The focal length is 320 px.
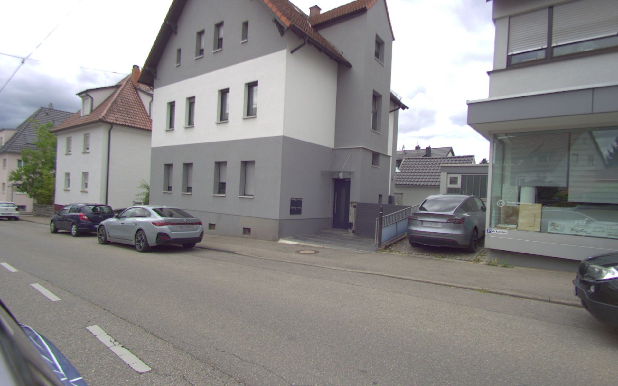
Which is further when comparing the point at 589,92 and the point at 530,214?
the point at 530,214

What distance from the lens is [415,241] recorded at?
9.70 meters

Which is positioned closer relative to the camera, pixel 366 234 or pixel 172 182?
pixel 366 234

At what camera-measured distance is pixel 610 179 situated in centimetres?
716

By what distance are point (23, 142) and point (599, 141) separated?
53023mm

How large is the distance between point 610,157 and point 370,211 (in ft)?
25.5

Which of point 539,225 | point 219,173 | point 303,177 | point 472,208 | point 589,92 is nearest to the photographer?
point 589,92

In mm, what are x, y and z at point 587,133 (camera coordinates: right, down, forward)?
(6541, -1305, 7408)

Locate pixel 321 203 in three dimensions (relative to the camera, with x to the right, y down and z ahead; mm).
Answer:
(758, 498, 14438)

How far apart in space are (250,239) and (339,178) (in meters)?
4.95

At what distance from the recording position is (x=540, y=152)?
798 cm

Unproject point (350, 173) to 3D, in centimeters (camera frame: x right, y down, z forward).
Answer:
(207, -82, 1446)

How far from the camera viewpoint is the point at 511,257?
7996 millimetres

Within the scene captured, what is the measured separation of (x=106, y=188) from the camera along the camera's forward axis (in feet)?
75.0

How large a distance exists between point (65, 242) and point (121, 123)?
1377 centimetres

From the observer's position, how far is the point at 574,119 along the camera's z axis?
6.93 m

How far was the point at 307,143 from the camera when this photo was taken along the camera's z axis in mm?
13457

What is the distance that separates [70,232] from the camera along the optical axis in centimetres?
1456

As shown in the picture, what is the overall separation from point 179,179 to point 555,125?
1510 centimetres

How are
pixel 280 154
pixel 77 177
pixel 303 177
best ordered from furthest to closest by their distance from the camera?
pixel 77 177 > pixel 303 177 > pixel 280 154

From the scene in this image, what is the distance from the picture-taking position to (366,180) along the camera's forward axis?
14.6 meters

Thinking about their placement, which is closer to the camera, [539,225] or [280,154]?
[539,225]

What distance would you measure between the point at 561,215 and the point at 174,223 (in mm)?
10721
